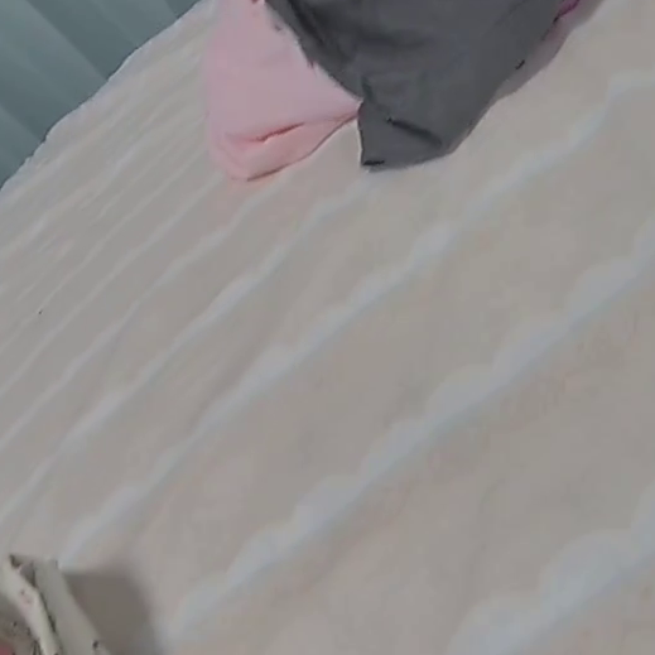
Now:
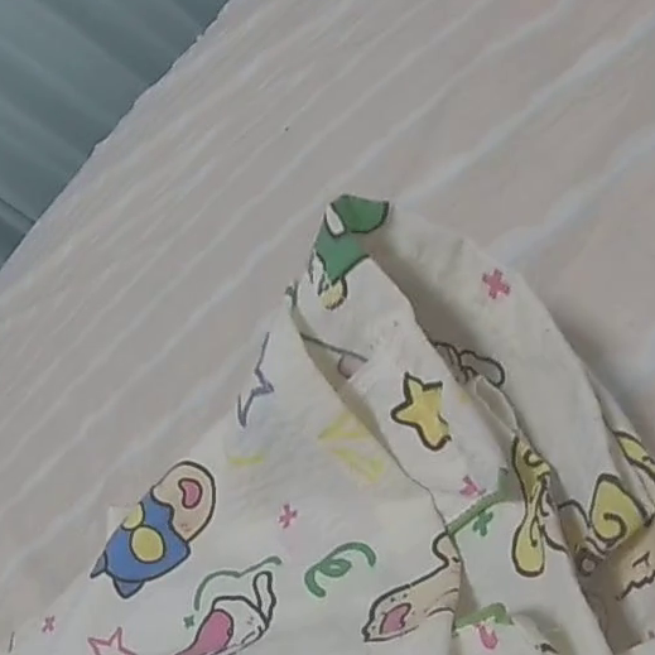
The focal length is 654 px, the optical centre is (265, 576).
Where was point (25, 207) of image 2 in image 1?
out of view
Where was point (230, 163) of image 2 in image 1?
[1, 335]
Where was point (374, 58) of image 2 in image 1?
[110, 248]
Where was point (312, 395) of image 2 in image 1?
out of view
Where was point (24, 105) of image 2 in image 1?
out of view
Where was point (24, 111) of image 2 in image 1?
out of view
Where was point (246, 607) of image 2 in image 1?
out of view
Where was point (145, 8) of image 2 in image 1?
out of view
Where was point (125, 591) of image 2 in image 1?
out of view
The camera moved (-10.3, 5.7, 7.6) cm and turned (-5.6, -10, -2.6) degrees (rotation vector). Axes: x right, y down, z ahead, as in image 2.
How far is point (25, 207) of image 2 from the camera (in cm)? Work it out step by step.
In image 1: out of view, so can't triangulate
Estimated depth ≈ 138.4 cm
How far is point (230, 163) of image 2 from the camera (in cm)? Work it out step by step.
In image 1: (1, 335)
Lens distortion: too large to triangulate
Estimated depth ≈ 48.3 cm
